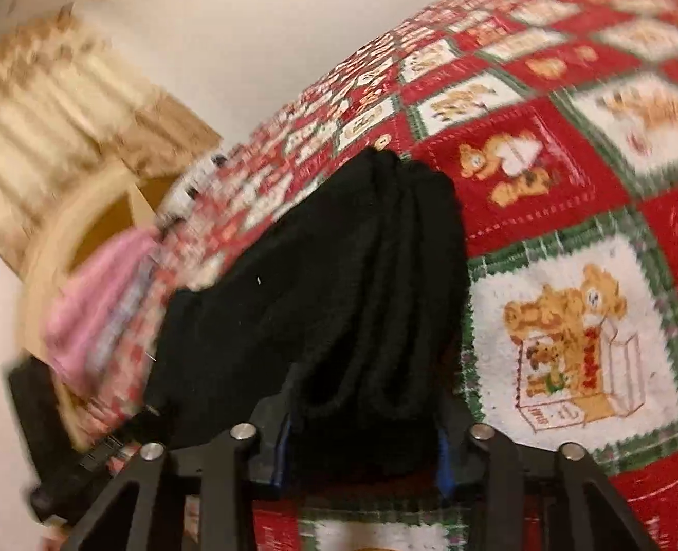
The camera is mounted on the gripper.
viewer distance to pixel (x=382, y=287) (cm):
11.3
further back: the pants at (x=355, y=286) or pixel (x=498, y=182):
pixel (x=498, y=182)
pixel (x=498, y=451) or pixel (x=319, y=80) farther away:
pixel (x=319, y=80)
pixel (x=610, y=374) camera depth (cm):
7.1
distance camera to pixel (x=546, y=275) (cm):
10.2
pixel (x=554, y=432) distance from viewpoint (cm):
7.5
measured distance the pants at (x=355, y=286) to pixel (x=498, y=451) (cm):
7.3
